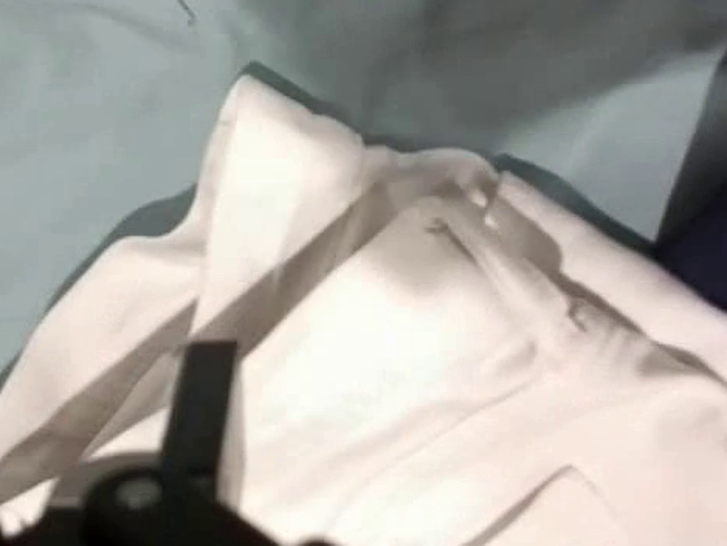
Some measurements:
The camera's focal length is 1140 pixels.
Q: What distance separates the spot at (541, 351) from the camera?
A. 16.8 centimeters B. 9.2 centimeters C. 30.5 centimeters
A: C. 30.5 centimeters
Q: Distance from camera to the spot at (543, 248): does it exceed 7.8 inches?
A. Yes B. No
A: A. Yes
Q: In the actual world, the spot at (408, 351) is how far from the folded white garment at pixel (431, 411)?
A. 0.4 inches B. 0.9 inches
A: B. 0.9 inches
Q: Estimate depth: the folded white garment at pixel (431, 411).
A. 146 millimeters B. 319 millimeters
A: B. 319 millimeters
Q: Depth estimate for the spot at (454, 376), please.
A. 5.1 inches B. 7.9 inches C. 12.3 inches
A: C. 12.3 inches
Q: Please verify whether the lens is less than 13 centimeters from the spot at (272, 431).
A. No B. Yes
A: A. No
